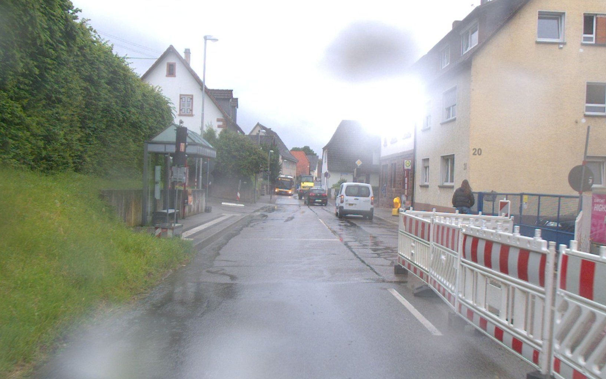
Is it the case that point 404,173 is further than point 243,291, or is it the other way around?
point 404,173

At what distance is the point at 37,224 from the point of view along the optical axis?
869 cm

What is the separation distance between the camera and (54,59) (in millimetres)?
14250

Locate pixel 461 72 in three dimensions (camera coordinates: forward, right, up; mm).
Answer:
(25569, 6812, 4803)

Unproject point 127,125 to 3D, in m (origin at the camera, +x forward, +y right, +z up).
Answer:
(22.10, -6.46, 2.24)

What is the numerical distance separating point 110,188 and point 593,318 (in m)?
14.5

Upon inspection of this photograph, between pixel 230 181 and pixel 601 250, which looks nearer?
pixel 601 250

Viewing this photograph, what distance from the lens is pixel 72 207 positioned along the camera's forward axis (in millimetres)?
10858

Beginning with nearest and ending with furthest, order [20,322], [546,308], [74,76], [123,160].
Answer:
[546,308], [20,322], [74,76], [123,160]

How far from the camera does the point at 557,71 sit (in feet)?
79.6

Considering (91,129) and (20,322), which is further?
(91,129)

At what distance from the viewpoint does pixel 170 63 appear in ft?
159

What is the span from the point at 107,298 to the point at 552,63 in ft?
71.9

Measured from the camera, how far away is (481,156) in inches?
955

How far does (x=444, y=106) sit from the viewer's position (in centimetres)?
2863

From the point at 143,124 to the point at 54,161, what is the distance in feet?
26.2

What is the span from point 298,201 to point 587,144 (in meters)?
29.4

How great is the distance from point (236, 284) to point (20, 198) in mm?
3481

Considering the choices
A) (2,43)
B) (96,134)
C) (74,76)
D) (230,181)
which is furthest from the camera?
(230,181)

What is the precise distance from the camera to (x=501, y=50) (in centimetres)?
2423

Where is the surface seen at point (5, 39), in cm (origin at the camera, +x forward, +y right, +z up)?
(1169, -578, 277)

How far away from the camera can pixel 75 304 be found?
6441 millimetres

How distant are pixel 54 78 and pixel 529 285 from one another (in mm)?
12851
